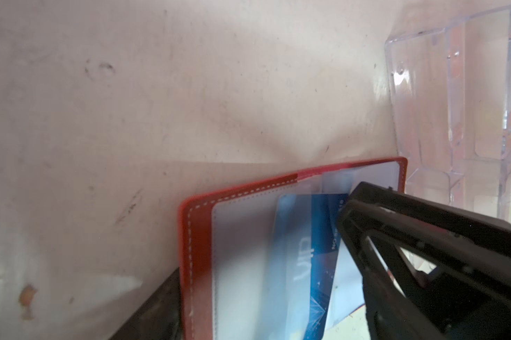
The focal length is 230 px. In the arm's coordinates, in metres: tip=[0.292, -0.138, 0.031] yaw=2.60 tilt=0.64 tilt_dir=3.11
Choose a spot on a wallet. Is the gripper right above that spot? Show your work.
Wallet: pixel (200, 232)
Going straight down, the gripper lands at: (255, 262)
Offset right in the picture ≈ -0.024 m
Offset up in the picture ≈ 0.021 m
Picture right, in the arm's axes = (cos(yaw), sin(yaw)) = (cos(2.60), sin(2.60)) = (-0.857, 0.516)
Picture up, in the arm's axes = (-sin(yaw), cos(yaw)) = (-0.516, -0.857)
Move = offset right × picture right + offset up × picture up = -0.024 × (-0.857, 0.516) + 0.021 × (-0.516, -0.857) = (0.010, -0.030) m
Goal = tip + move = (0.292, -0.138) + (0.010, -0.030) = (0.302, -0.168) m
Distance to move = √(0.010² + (-0.030)²) = 0.032 m
Lined up (within 0.02 m)? 0.032 ≥ 0.02, so no
